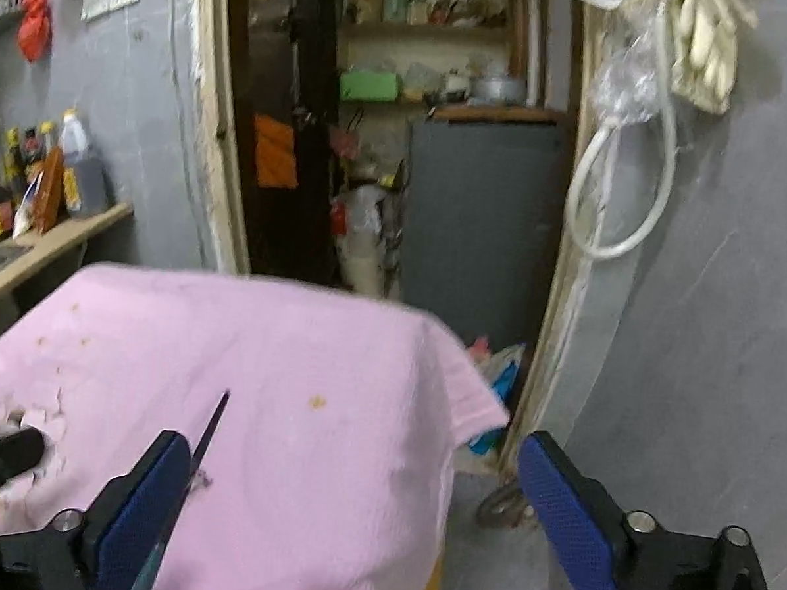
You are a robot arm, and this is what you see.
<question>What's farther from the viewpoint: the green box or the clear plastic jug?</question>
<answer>green box</answer>
